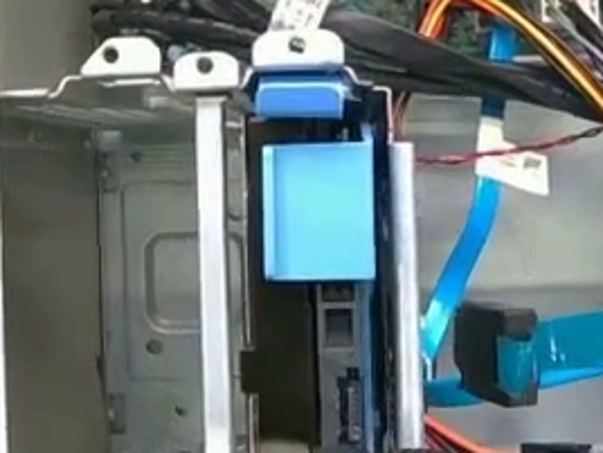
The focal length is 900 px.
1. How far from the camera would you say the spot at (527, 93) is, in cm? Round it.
Around 26cm
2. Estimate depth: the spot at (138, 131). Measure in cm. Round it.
Around 32cm
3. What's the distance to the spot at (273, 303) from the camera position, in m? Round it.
Around 0.18m
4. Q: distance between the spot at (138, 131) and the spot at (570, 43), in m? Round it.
Around 0.15m
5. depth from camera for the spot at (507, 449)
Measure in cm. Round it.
Around 33cm
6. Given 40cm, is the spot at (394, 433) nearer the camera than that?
Yes
